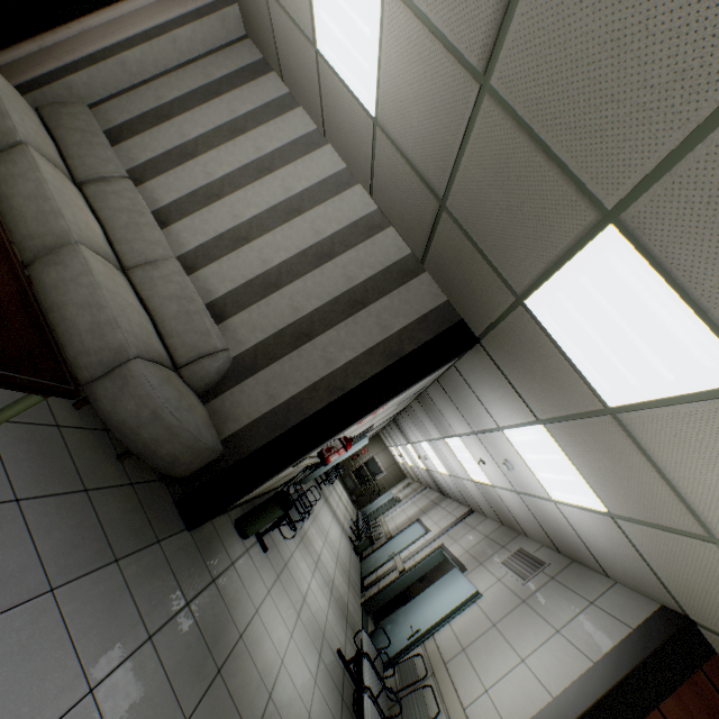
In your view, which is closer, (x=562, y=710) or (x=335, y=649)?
(x=562, y=710)

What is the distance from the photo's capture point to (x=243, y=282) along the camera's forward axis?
3854mm

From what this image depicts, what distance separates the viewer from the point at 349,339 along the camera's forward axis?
3.70 meters

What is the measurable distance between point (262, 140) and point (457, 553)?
7742 mm

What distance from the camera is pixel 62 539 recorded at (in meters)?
2.01

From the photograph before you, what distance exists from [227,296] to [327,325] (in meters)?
1.12

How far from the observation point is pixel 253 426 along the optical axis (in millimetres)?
3479

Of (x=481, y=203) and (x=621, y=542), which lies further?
(x=621, y=542)

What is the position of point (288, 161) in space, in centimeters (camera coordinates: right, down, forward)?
(-84, -234, 425)

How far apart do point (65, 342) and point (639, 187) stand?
380cm

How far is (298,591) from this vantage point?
4.82 m

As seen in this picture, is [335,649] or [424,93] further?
[335,649]

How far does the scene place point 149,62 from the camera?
14.5ft

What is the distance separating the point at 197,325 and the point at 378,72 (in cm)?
269

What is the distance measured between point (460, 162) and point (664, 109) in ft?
4.30

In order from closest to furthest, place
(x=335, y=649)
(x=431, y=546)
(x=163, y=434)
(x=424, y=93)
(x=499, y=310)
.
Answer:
(x=424, y=93), (x=163, y=434), (x=499, y=310), (x=335, y=649), (x=431, y=546)

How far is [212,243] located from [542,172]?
330cm

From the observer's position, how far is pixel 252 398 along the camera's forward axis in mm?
3547

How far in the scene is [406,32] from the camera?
2.27 m

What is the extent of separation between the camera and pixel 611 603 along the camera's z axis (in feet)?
12.3

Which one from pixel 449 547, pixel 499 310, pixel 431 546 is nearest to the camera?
pixel 499 310

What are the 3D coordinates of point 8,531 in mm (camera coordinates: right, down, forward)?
(-1719, 844, 1760)

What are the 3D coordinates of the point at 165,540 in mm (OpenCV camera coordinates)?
(-1533, 1435, 2844)
